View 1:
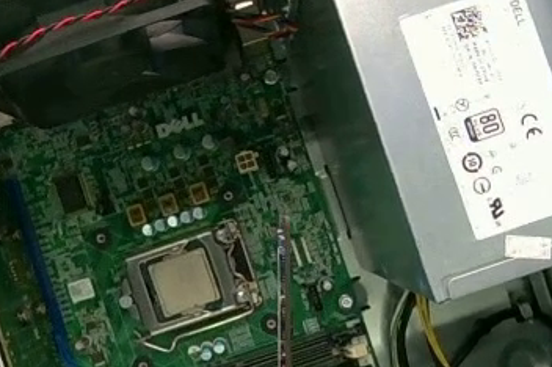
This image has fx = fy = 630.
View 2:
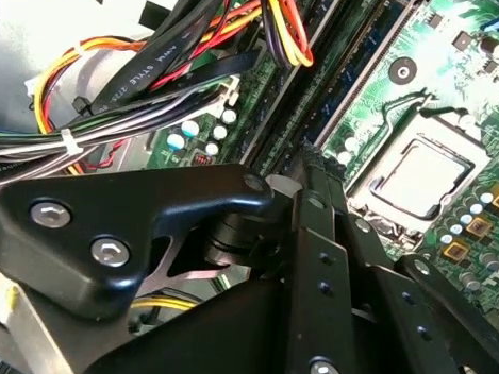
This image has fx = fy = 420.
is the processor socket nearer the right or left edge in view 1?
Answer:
left
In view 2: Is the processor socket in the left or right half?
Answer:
right
